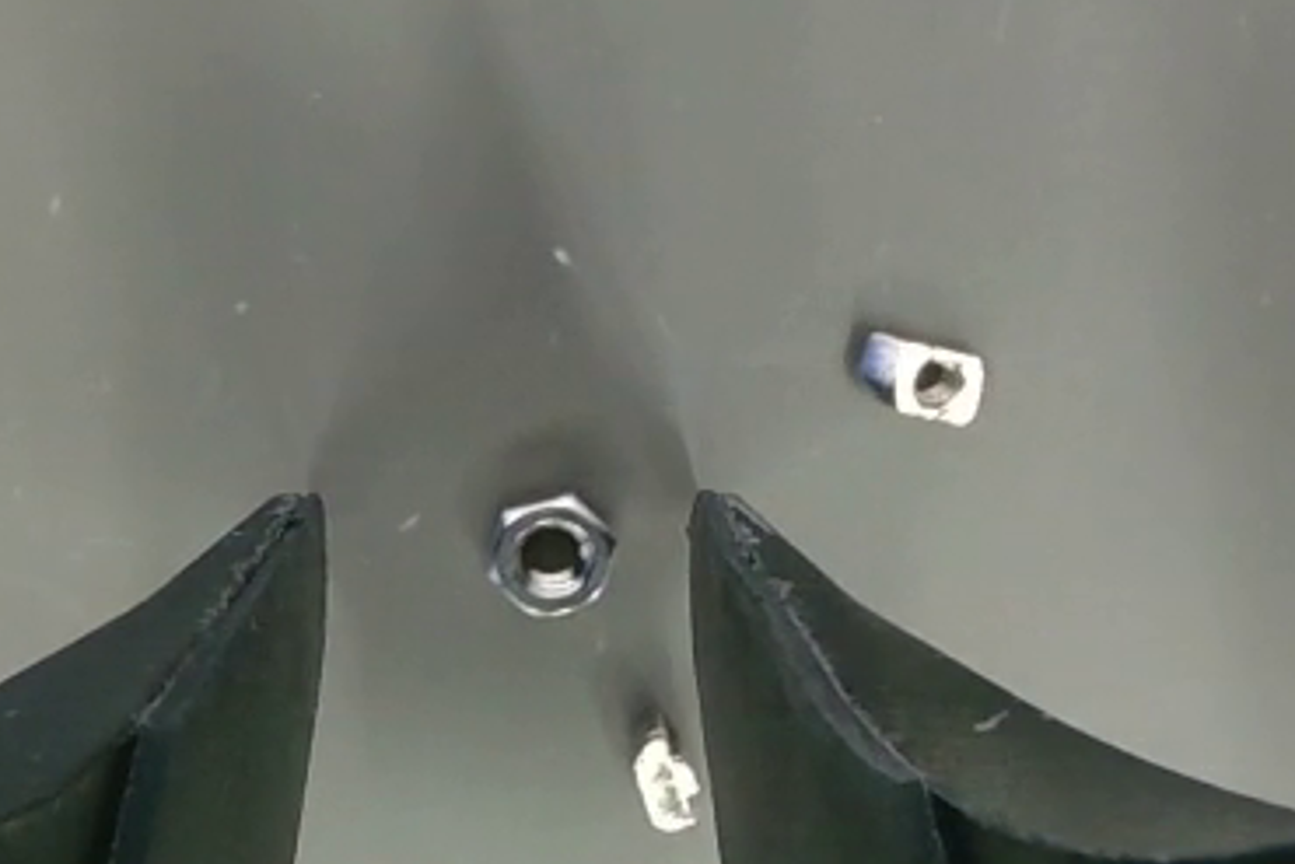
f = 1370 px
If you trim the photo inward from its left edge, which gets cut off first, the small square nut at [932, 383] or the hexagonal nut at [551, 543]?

the hexagonal nut

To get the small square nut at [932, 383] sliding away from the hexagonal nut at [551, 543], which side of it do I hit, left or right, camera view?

left

